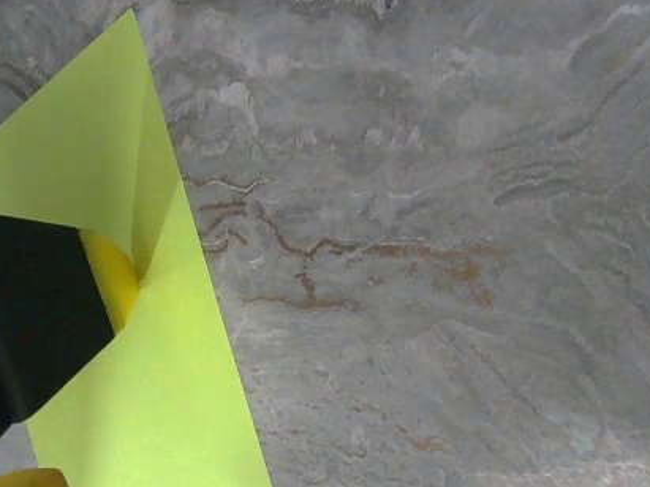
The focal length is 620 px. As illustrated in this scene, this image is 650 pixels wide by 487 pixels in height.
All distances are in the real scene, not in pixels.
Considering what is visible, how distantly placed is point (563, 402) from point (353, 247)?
6.4 centimetres

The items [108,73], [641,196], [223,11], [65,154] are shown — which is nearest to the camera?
[641,196]

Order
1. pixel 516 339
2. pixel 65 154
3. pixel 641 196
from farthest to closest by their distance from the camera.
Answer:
pixel 65 154 > pixel 516 339 > pixel 641 196

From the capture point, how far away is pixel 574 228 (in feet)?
0.399

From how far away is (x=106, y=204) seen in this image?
0.783 feet

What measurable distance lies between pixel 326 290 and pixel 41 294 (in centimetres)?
8.3

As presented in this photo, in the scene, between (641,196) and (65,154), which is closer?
(641,196)

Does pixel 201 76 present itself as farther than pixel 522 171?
Yes

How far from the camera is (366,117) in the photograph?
0.497 ft

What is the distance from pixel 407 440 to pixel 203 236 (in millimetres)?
92

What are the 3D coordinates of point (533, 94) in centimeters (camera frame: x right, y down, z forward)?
(4.2, -3.0, 12.2)

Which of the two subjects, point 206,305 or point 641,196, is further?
point 206,305

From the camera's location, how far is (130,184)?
0.225 meters

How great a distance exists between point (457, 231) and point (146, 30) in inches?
4.96

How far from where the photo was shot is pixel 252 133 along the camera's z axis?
17.9cm

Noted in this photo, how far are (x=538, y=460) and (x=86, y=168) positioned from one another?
0.193 metres

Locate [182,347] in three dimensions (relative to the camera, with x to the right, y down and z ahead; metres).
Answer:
(-0.050, 0.037, 0.223)

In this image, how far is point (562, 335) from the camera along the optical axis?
0.418 ft

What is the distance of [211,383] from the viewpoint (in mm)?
216

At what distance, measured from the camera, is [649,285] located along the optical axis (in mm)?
114

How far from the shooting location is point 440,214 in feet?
0.467

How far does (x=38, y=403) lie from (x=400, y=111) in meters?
0.127

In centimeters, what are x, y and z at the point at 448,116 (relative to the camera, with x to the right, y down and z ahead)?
(2.7, -2.8, 13.6)
